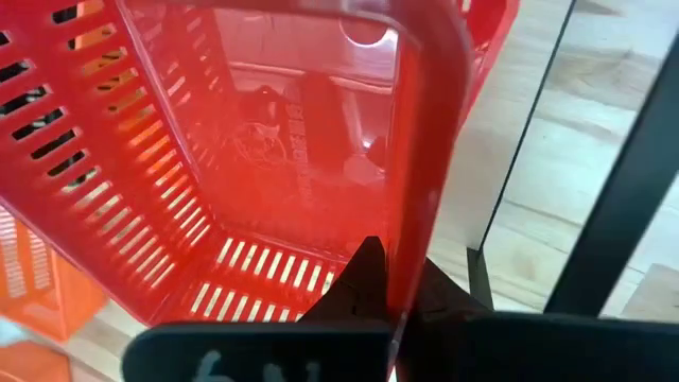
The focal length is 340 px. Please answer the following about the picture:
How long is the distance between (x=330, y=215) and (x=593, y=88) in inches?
7.29

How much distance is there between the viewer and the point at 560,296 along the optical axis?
0.25 metres

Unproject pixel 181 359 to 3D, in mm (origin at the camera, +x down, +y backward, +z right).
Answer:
(17, -35, -17)

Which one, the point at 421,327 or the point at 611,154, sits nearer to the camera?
the point at 421,327

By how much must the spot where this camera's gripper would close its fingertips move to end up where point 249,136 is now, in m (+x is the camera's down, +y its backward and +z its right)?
(-0.046, -0.060, -0.057)

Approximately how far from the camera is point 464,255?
269 millimetres

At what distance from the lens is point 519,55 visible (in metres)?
0.22

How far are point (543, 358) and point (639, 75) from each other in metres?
0.25

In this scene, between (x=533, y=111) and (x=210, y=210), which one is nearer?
(x=210, y=210)

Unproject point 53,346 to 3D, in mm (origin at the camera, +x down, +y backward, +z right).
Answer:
(226, -499, -427)

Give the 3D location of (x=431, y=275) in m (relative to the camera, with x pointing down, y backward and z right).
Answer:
(0.019, -0.077, 0.019)

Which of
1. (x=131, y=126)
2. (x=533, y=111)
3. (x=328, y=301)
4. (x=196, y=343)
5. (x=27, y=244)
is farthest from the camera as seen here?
(x=27, y=244)

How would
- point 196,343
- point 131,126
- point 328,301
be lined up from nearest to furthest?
point 196,343
point 328,301
point 131,126

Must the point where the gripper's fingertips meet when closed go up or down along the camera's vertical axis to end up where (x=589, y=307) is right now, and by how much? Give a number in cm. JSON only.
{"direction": "down", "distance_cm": 6.5}

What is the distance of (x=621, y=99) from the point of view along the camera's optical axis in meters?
0.21

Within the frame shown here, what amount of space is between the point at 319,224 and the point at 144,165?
87 mm

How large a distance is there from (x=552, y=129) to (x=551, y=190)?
0.137ft

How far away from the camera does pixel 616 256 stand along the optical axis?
0.766 ft

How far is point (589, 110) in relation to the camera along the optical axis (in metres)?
0.22

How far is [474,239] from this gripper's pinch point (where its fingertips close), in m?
0.18

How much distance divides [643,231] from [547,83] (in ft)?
0.38

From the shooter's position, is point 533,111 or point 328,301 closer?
point 328,301

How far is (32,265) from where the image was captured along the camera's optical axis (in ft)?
1.39

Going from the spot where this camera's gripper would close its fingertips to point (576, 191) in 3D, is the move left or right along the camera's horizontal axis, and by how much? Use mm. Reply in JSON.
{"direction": "right", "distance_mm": 147}

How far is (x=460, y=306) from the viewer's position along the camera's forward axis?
6.3 cm

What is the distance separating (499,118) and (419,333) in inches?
8.22

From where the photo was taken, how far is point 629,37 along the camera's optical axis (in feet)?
0.66
